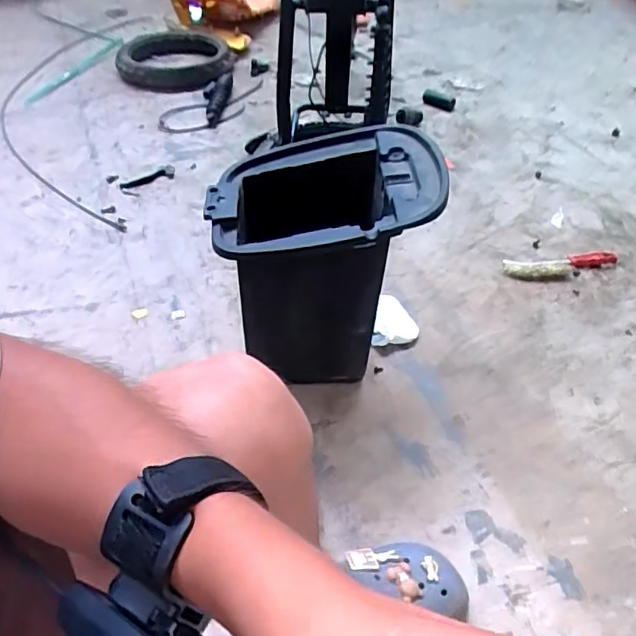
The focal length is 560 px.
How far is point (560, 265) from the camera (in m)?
1.091
